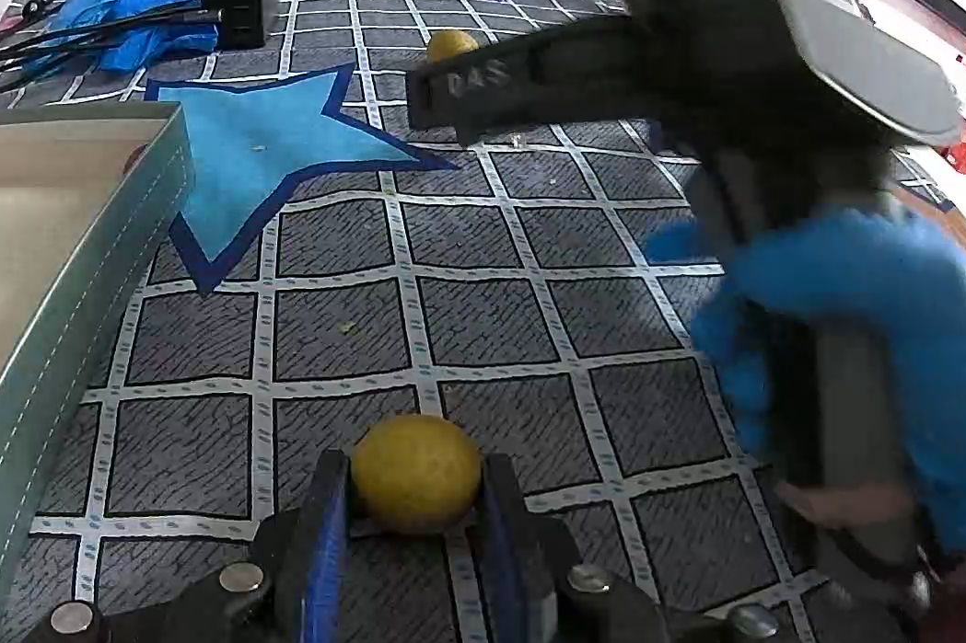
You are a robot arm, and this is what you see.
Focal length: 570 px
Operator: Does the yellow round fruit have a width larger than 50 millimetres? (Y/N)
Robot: N
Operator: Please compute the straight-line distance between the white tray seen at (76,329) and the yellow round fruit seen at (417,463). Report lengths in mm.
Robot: 94
